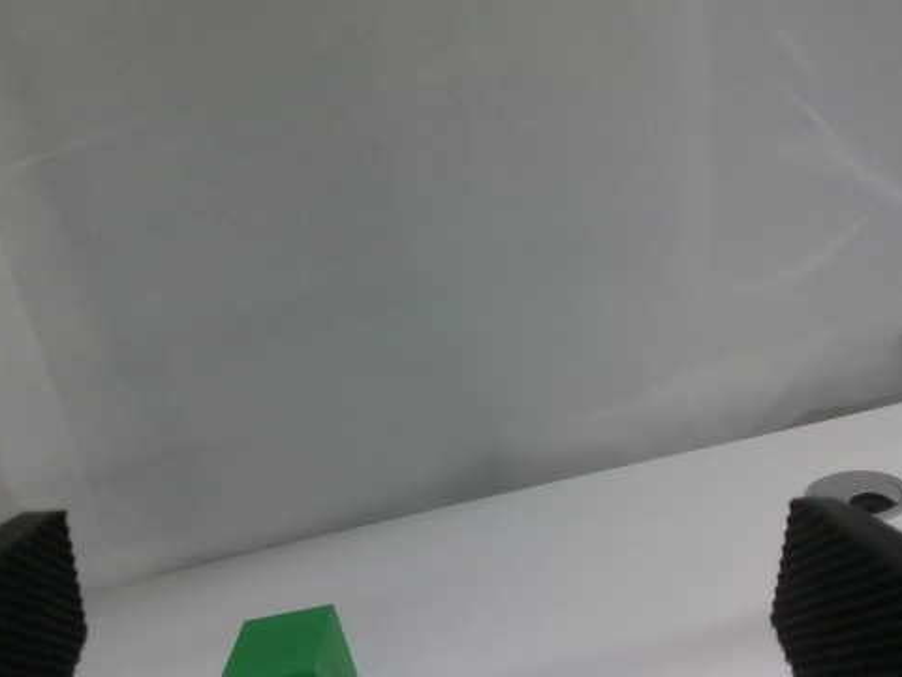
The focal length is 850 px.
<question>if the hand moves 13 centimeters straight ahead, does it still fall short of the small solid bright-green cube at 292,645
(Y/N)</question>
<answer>Y</answer>
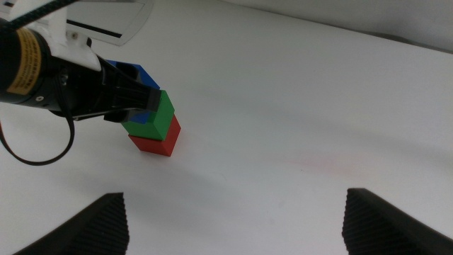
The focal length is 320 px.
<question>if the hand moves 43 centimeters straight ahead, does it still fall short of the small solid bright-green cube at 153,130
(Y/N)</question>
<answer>N</answer>
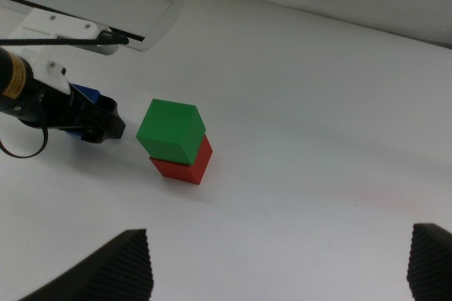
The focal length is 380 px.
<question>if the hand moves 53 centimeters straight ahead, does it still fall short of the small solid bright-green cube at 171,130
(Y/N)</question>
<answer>N</answer>
